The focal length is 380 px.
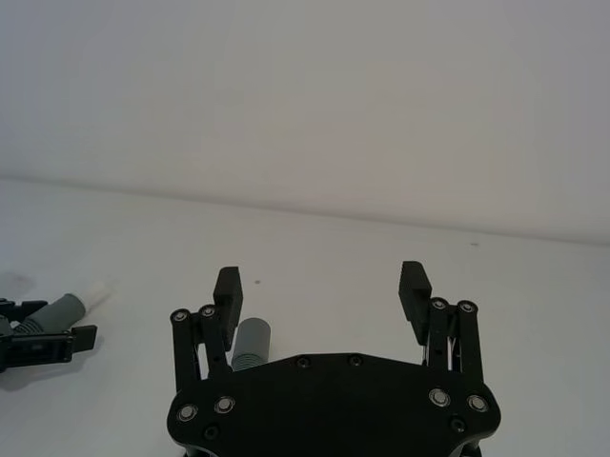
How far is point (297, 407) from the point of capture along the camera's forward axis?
103mm

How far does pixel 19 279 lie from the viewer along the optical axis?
37.5 cm

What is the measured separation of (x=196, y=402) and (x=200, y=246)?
0.337 metres

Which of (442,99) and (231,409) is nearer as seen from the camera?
(231,409)

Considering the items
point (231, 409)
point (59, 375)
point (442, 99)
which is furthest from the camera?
point (442, 99)

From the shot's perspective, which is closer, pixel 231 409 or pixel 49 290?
pixel 231 409

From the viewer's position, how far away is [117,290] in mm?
364

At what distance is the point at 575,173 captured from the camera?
1.362 feet

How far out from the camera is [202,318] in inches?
5.81

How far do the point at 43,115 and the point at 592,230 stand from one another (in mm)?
724

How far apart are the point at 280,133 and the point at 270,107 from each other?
3.4 cm

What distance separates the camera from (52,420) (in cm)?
26.0

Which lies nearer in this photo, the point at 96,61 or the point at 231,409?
the point at 231,409

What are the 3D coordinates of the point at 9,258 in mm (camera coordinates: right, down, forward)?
(-322, 33, 401)

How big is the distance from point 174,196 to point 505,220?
1.457ft

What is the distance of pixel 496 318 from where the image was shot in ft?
1.149

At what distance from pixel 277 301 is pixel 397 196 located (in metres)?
0.211

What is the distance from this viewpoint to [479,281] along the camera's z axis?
393 mm

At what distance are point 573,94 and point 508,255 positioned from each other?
0.590 feet

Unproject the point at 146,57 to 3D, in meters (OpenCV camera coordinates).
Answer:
(-0.189, -0.201, 0.437)

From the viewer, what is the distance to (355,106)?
420 mm

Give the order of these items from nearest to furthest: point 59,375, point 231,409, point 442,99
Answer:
point 231,409, point 59,375, point 442,99

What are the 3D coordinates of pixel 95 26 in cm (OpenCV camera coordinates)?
(-24.5, -23.5, 42.9)
